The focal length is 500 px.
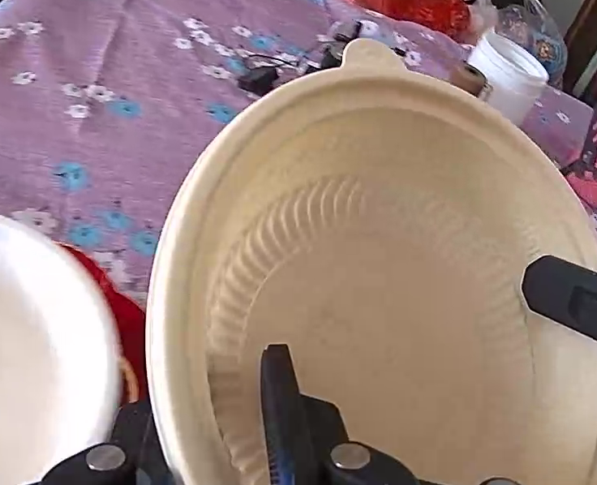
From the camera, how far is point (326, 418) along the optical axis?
3.76 inches

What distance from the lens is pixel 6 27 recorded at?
39.3cm

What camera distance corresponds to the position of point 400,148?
15.1cm

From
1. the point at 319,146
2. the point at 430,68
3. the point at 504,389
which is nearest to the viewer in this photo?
the point at 319,146

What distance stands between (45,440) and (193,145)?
10.63 inches

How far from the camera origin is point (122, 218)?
31.3cm

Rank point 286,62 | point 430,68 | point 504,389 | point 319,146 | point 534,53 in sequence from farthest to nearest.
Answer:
point 534,53 > point 430,68 > point 286,62 > point 504,389 > point 319,146

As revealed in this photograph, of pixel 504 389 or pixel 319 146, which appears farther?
pixel 504 389

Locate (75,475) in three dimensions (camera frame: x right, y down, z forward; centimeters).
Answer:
(-3.4, 3.8, 6.7)

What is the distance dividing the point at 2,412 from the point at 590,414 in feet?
0.684

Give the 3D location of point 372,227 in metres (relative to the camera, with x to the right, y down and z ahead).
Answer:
(0.024, -0.005, 0.157)

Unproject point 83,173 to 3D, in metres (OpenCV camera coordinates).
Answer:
(-0.149, -0.048, 0.322)

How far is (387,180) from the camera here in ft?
0.508

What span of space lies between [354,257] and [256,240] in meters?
0.038

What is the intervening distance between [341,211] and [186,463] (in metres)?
0.093

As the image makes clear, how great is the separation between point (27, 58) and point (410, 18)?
41.51 inches

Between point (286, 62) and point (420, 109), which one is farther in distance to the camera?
point (286, 62)

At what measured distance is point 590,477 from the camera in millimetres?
124

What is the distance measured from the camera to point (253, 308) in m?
0.131

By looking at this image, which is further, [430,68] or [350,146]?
[430,68]

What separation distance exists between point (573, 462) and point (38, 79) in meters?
0.441

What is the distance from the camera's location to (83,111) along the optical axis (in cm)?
36.0

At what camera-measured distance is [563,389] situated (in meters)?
0.149
